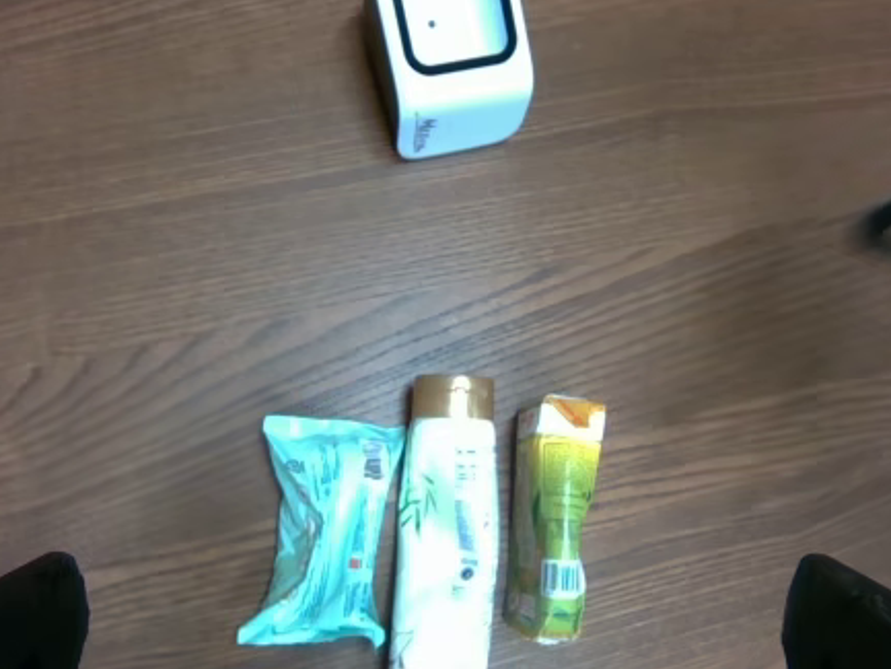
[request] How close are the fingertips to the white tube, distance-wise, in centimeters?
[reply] It's 28.3 cm.
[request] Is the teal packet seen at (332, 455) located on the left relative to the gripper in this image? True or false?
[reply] True.
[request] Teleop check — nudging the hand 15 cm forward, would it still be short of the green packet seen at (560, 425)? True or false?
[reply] True.
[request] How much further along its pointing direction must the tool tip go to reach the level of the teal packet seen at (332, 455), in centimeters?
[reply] 24.9 cm ahead.
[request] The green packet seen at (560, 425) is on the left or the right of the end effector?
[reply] I'm going with right.
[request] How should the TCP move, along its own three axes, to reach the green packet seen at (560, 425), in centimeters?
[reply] Go 7.6 cm right, 12.9 cm down and 25.2 cm forward.
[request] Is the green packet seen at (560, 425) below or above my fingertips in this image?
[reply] In the image, the green packet seen at (560, 425) is above the fingertips.
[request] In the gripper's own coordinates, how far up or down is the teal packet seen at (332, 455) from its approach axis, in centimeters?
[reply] The gripper's vertical error to the teal packet seen at (332, 455), expressed in its own frame, is 14.8 cm down.
